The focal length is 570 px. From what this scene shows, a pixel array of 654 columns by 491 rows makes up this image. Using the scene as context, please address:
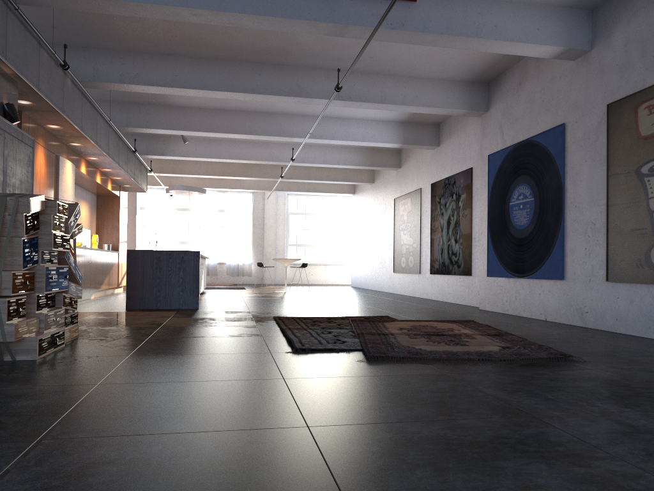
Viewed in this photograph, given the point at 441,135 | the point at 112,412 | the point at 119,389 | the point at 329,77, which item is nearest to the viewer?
the point at 112,412

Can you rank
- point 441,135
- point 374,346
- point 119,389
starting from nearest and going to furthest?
point 119,389 → point 374,346 → point 441,135

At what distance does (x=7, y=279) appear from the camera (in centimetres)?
403

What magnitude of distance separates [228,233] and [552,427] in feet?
69.6

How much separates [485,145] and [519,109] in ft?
4.06

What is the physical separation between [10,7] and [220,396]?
501 cm

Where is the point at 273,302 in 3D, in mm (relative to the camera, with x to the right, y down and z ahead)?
(-1545, 887, 11203)

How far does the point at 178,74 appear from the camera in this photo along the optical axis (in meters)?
8.80

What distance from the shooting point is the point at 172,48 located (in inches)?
334

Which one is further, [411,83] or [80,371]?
[411,83]

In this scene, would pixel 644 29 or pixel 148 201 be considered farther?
pixel 148 201

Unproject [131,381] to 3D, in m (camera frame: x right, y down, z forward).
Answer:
(-1.34, 0.76, 3.46)

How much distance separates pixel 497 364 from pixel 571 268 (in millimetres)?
3733

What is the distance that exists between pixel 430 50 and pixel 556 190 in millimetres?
2794

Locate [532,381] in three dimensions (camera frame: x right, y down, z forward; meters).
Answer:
(1.16, 0.79, 3.62)

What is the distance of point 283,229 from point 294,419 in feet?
68.8

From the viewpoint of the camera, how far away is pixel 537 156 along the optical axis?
8273 millimetres

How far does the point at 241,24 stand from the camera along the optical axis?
254 inches

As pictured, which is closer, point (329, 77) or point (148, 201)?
point (329, 77)

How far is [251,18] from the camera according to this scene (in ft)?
20.7

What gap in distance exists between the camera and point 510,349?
4.83 metres

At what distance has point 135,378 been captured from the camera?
3542mm

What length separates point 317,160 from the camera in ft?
49.6
